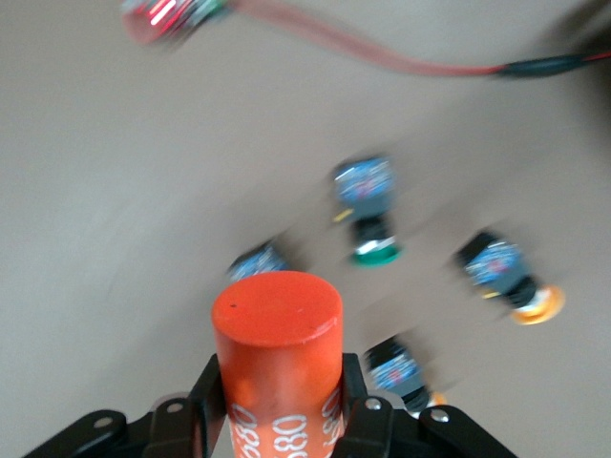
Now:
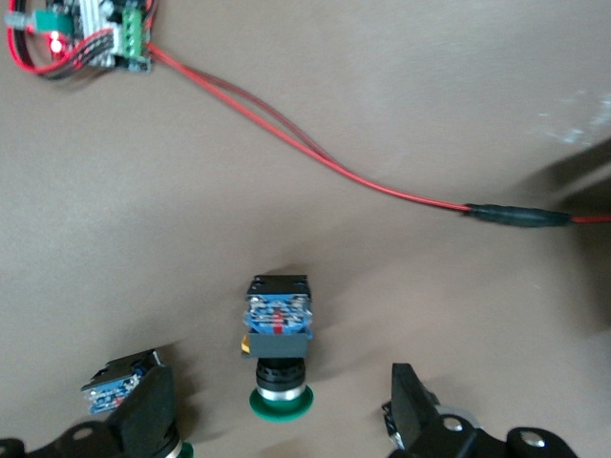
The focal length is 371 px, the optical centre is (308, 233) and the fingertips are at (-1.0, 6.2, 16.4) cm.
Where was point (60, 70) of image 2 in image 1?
[161, 38]
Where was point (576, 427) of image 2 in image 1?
out of view
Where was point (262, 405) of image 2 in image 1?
[360, 259]
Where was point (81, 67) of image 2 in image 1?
[175, 32]
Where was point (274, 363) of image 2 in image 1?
[366, 221]
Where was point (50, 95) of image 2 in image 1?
[157, 58]
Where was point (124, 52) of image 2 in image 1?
[205, 11]
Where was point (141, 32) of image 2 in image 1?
out of view
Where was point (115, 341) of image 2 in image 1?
[240, 236]
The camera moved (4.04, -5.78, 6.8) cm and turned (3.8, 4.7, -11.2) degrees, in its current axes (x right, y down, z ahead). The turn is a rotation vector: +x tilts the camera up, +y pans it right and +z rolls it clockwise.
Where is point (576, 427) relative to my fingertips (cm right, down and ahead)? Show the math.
Match in image 1: out of view, so can't triangulate
Depth ≈ 25.2 cm
Right of the camera ≈ 18.4 cm
Down from the camera ≈ 13.4 cm
Offset = (right, down, depth) - fingertips = (18.4, 13.4, 25.2) - (-1.0, 6.2, 16.4) = (19.4, 7.2, 8.8) cm
Is that point where the fingertips would close? no
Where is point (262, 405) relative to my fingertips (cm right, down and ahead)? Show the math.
Match in image 1: (360, 259)
Lens distortion: small
With the camera's turn undone = (360, 259) rotated by (-3.8, -4.7, 11.2) degrees = (321, 290)
Disparity in y = 290 - 405 = -115 px
Pixels from centre = 290 - 233 = 57 px
Depth = (focal length · move down - pixels from centre · move ahead) / disparity = (371 · (-5.78) - 57 · 6.8) / (-115) = (-2144.38 - 387.6) / (-115) = -2531.98 / (-115) = 22.0 cm
Right of the camera = (x - centre x) · depth / focal length = (262 - 308) · 22.0 / 371 = -2.7 cm
Down from the camera = (y - centre y) · depth / focal length = (405 - 233) · 22.0 / 371 = 10.2 cm
Offset = (right, down, depth) - fingertips = (-2.7, 10.2, 22.0) - (-1.0, 6.2, 16.4) = (-1.7, 4.0, 5.6) cm
Is that point where the fingertips would close? no
